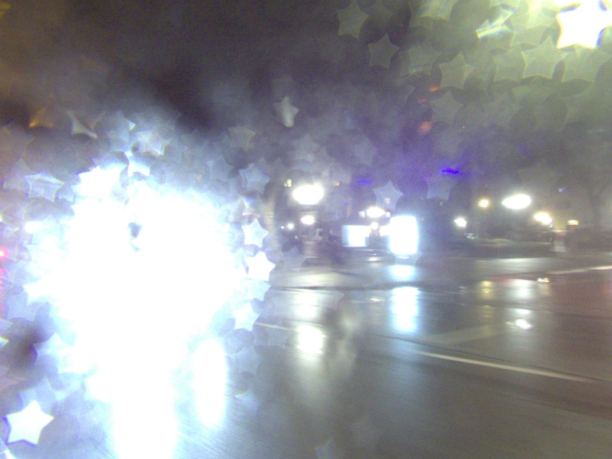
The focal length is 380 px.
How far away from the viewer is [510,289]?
39.7 ft

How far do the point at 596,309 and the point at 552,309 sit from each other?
0.86m

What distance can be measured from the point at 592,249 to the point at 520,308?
81.6 feet

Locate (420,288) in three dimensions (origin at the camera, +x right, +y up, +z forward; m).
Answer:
(3.63, -1.84, 12.71)

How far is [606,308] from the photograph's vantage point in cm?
826

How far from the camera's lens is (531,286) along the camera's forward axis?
1268 centimetres

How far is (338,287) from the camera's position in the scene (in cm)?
1213

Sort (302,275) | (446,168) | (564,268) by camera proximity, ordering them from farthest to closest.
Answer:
1. (446,168)
2. (564,268)
3. (302,275)

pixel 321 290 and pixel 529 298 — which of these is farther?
pixel 321 290

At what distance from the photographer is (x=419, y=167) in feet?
201

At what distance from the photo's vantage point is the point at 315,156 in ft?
93.2

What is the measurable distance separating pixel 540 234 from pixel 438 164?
26188 mm

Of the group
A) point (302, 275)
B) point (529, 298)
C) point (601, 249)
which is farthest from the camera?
point (601, 249)

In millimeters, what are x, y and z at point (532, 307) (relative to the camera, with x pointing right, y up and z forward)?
(4755, -1596, 8552)

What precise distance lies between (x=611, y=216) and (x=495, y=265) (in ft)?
187

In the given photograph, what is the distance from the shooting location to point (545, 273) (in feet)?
54.3

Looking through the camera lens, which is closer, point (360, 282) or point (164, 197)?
point (360, 282)

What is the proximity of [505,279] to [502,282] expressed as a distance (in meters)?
0.25

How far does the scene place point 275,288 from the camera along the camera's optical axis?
41.3 ft

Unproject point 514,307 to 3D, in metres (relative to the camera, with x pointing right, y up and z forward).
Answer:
(4.42, -1.63, 8.60)

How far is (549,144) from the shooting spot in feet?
162

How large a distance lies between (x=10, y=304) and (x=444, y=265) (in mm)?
17804

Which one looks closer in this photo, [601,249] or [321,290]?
[321,290]
